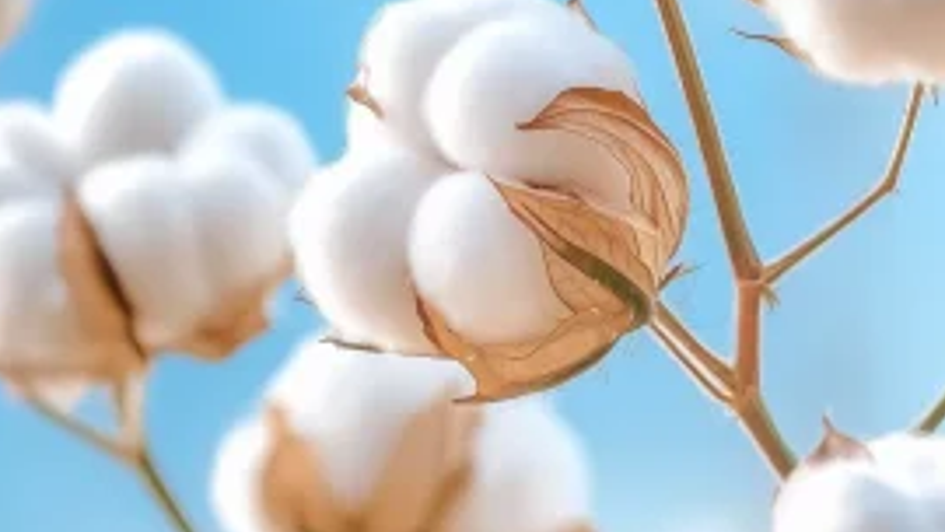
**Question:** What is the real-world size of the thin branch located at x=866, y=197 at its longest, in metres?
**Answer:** 0.039 metres

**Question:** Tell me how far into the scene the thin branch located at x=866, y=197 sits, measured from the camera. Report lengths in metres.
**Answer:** 0.692 metres

